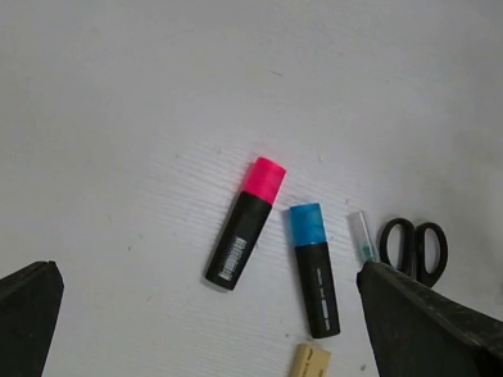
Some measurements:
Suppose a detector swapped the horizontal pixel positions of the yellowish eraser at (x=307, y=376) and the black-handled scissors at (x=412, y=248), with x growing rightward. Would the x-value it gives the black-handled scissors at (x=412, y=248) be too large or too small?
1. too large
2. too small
2
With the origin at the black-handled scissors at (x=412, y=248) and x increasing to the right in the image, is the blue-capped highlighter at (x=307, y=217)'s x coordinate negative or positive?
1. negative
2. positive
1
